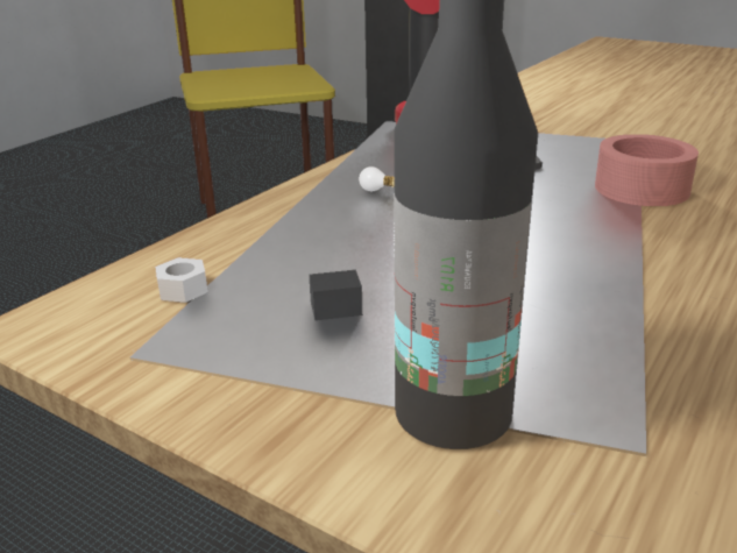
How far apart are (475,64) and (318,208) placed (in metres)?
0.441

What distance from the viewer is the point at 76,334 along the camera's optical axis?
0.565 metres

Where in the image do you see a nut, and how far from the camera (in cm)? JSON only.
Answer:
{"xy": [183, 284], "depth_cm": 59.3}

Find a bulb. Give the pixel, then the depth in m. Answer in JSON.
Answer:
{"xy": [375, 179], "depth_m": 0.800}

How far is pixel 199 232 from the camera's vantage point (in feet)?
2.399

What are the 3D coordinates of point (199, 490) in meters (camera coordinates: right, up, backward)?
(-0.103, -0.131, -0.447)

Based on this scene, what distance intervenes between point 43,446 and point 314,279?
3.712 feet

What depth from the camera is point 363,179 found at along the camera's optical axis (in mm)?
802

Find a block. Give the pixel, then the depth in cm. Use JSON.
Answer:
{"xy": [335, 295], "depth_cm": 56.4}

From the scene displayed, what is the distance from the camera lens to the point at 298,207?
77.7cm

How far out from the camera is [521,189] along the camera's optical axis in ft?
1.212

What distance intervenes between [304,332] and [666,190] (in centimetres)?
43.4

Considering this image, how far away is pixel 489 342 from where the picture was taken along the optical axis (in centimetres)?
40.4

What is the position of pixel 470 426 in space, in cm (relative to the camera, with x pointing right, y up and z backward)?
(6.1, -8.9, -42.9)

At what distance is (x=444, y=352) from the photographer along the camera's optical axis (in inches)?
15.97

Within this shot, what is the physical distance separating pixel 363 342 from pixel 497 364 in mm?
149

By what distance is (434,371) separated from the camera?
0.414 meters
